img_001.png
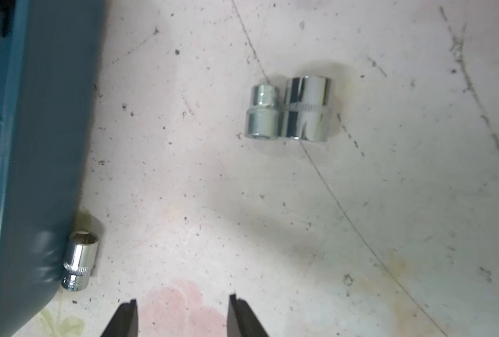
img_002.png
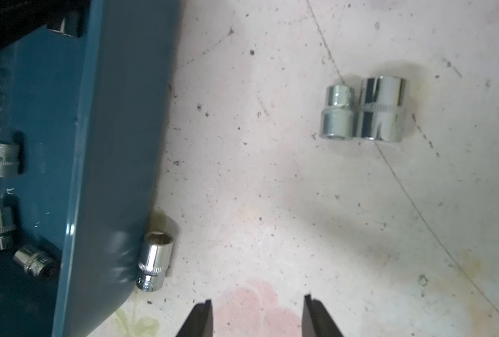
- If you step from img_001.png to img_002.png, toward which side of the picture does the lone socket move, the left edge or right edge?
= right edge
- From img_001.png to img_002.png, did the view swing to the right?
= no
